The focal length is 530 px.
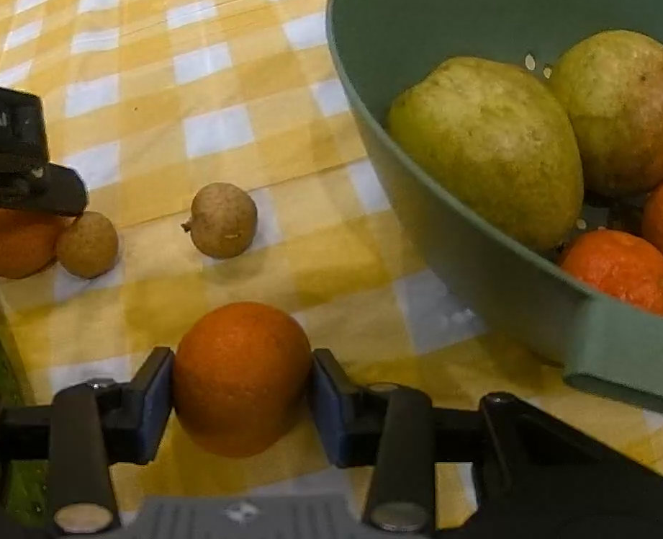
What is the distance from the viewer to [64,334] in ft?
0.591

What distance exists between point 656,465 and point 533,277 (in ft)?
0.326

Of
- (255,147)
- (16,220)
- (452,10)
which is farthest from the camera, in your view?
(255,147)

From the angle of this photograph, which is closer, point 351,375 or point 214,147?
point 351,375

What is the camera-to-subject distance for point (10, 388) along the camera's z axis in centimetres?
15.3

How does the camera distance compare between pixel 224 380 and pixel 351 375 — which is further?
pixel 351 375

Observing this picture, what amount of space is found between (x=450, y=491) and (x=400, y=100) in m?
0.115

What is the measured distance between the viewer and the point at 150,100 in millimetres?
244

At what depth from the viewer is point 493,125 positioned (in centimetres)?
14.1

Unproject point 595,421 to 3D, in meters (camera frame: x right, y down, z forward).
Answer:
(0.084, 0.048, 0.150)

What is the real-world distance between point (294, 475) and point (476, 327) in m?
0.073

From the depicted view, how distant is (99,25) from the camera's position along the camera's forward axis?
0.290 meters

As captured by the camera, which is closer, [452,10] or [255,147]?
[452,10]

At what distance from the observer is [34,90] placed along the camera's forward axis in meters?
0.260

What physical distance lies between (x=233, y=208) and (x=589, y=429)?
0.138 metres

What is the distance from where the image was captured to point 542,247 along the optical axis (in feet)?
0.503

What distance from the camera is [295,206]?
0.665 feet

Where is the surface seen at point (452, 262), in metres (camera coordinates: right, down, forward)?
(0.028, -0.001, 0.125)

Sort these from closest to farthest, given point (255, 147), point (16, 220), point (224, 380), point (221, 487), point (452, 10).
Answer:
1. point (224, 380)
2. point (221, 487)
3. point (16, 220)
4. point (452, 10)
5. point (255, 147)

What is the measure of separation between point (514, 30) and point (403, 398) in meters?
0.188

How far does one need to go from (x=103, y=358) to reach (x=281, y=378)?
0.285ft

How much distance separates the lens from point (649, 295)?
13.2 cm

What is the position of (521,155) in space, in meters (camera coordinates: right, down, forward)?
(0.053, -0.030, 0.140)
